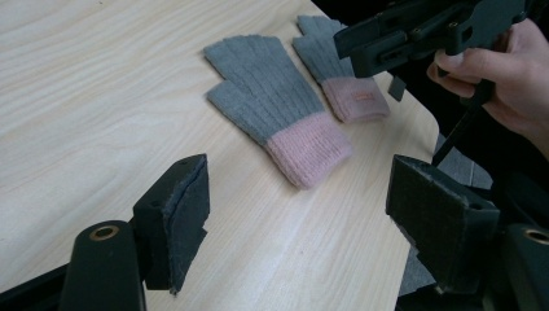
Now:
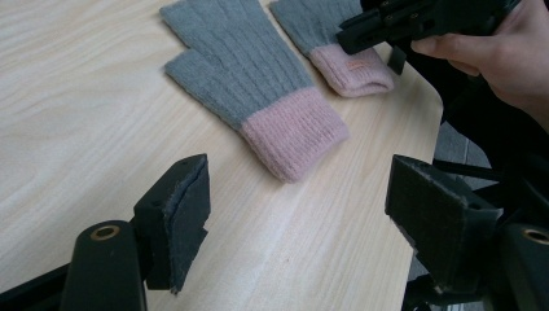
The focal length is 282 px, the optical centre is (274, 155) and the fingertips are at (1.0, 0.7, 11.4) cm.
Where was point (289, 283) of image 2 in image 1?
[303, 270]
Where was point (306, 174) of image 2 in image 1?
[317, 183]
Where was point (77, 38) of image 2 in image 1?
[142, 71]
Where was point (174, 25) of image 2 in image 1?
[213, 60]
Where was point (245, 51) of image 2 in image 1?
[269, 81]
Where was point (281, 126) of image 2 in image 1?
[298, 143]
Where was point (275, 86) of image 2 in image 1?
[293, 110]
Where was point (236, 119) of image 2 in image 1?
[262, 137]
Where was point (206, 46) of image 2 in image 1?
[238, 77]
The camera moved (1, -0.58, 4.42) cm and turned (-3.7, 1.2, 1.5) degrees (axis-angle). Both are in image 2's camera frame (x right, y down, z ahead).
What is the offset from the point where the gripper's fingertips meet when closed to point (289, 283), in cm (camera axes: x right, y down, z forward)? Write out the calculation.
Same point in image 1: (303, 270)
Lens distortion: small
Without the rotation = (303, 270) rotated by (3.7, -1.2, -1.5) degrees = (299, 248)
Parallax in y = 248 − 283 = -35 px
Pixels from centre = 248 − 155 = 93 px
Depth = (focal length × move down − pixels from centre × move ahead) ÷ parallax = (282 × (-0.58) − 93 × 4.42) ÷ (-35) = (-163.56 − 411.06) ÷ (-35) = -574.62 ÷ (-35) = 16.4 cm
Right of the camera = (x − centre x) × depth ÷ focal length = (289 − 274) × 16.4 ÷ 282 = 0.9 cm
Down from the camera = (y − centre y) × depth ÷ focal length = (283 − 155) × 16.4 ÷ 282 = 7.4 cm
From the fingertips = (right, down, depth) − fingertips = (0.9, 7.4, 16.4) − (1.0, 0.7, 11.4) = (-0.1, 6.7, 5.0) cm
Between the fingers? no
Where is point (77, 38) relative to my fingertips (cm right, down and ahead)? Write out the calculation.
Same point in image 1: (142, 71)
Lens distortion: small
Without the rotation = (142, 71) rotated by (3.7, -1.2, -1.5) degrees = (129, 53)
Parallax in x = 129 − 77 = 52 px
Pixels from centre = 129 − 274 = -145 px
Depth = (focal length × move right − pixels from centre × move ahead) ÷ parallax = (282 × 1 − (-145) × 4.42) ÷ 52 = (282 − (-640.9)) ÷ 52 = 922.9 ÷ 52 = 17.7 cm
Right of the camera ≈ -12.5 cm
Down from the camera ≈ -7.5 cm
From the fingertips = (right, down, depth) − fingertips = (-12.5, -7.5, 17.7) − (1.0, 0.7, 11.4) = (-13.5, -8.2, 6.3) cm
Between the fingers? no
